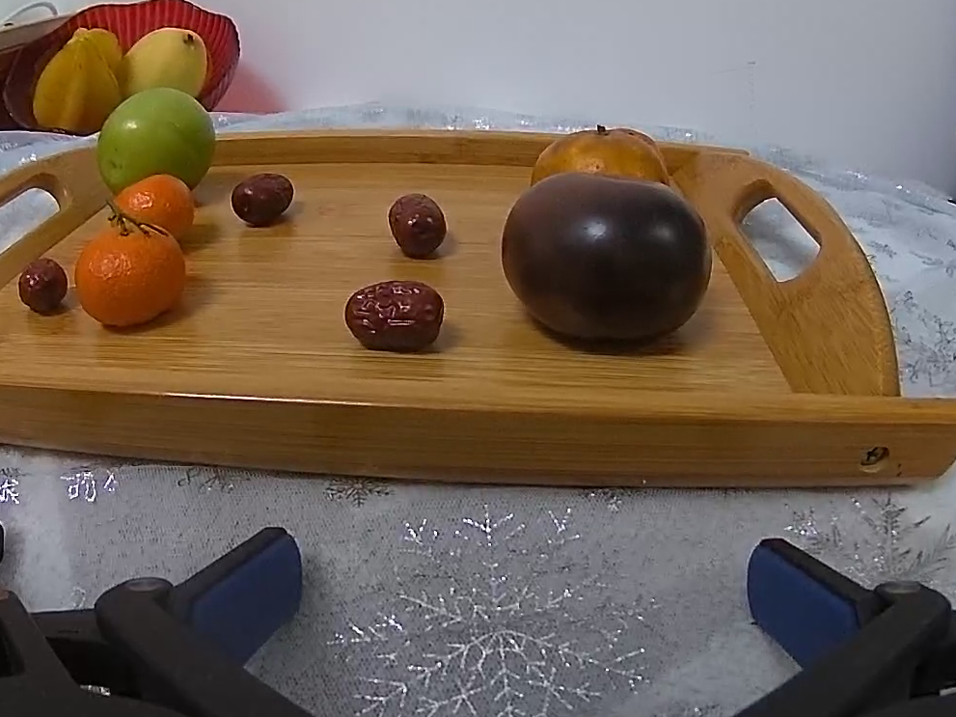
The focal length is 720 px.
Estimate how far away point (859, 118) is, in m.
0.63
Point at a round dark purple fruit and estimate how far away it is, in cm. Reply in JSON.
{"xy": [606, 258], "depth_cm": 19.6}
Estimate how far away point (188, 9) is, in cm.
57.2
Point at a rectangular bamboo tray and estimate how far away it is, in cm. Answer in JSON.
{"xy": [363, 422], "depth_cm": 16.2}
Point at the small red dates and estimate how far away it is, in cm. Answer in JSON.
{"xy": [394, 316], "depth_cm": 20.3}
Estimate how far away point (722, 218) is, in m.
0.31
